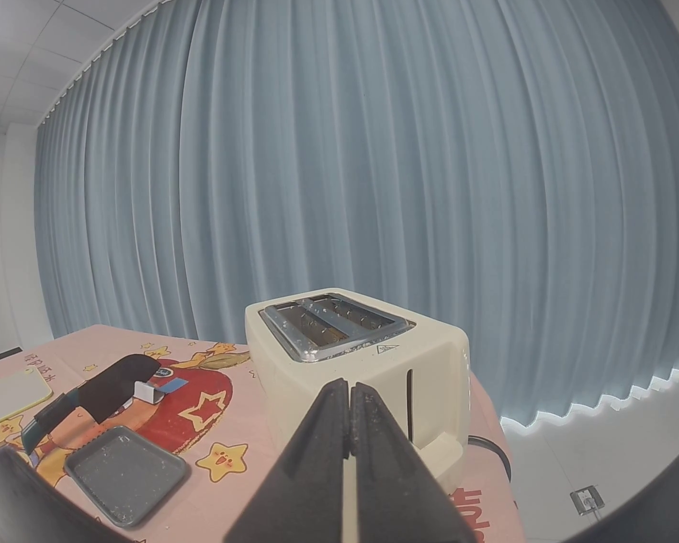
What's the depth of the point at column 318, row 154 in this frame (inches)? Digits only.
36.3
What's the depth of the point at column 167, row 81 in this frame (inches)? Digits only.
40.1
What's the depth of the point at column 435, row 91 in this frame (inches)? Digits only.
30.7
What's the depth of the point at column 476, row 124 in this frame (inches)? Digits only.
30.5
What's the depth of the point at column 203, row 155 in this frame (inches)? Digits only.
41.4
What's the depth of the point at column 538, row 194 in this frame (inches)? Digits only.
30.3
